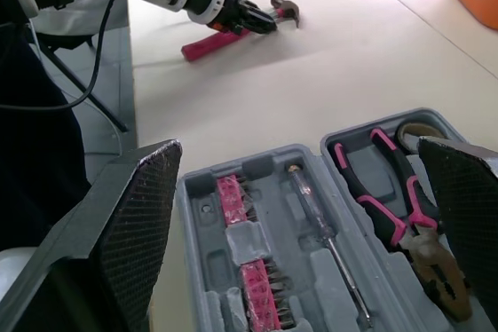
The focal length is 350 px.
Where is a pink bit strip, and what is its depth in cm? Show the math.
Pixel: (262, 310)
Edges: (246, 300), (271, 294)
Apparent span = sqrt((271 - 246)**2 + (300 - 294)**2) = 26 px
True span ~ 1.6 cm
Depth = focal length * true span / apparent span = 350 * 1.6 / 26 = 21.5 cm
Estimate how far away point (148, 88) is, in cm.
40.3
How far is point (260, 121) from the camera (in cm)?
35.1
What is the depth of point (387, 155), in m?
0.30
